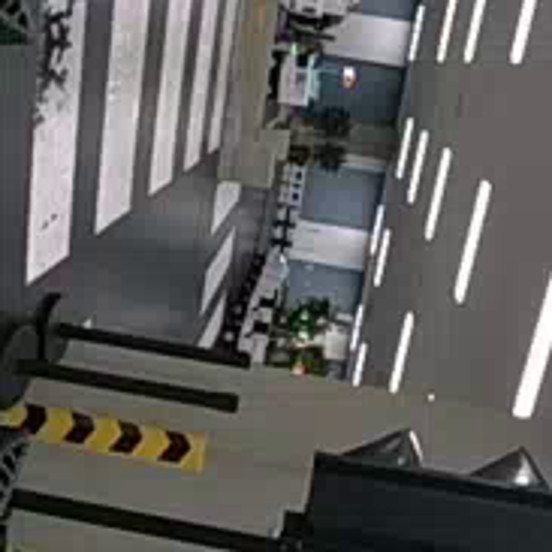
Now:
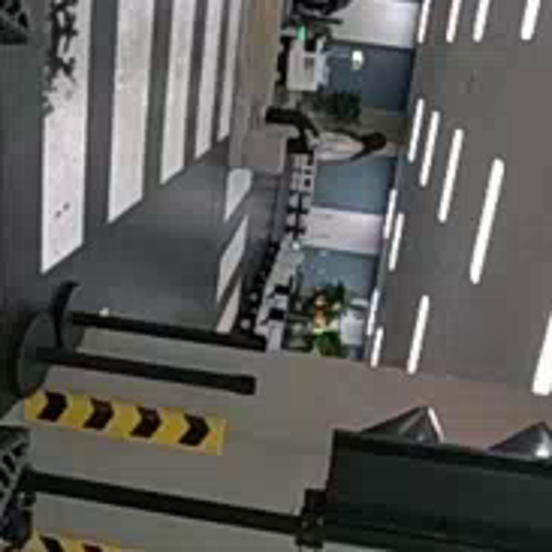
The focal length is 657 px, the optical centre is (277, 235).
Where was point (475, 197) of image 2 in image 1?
[461, 217]
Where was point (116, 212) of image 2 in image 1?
[103, 224]
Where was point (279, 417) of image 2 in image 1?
[260, 436]
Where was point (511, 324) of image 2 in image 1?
[494, 345]
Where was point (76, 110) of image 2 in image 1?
[67, 121]
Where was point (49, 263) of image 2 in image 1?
[34, 275]
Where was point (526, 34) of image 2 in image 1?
[515, 58]
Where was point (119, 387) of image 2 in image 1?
[100, 401]
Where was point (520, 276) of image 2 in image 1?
[504, 297]
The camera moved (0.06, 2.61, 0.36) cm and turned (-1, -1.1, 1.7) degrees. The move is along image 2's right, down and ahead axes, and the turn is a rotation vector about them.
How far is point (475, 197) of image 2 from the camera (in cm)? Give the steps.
Same point in image 1: (461, 217)
Lens distortion: small
Without the rotation = (461, 217) rotated by (1, 1.1, -1.7) degrees = (474, 200)
Disparity in y = 200 - 197 = 3 px, too small to triangulate
Estimated depth ~ 728.6 cm
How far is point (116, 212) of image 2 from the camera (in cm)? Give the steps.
Same point in image 1: (103, 224)
Lens distortion: small
Without the rotation = (103, 224) rotated by (1, 1.1, -1.7) degrees = (116, 218)
Disparity in y = 218 - 212 = 6 px, too small to triangulate
Estimated depth ~ 335.6 cm
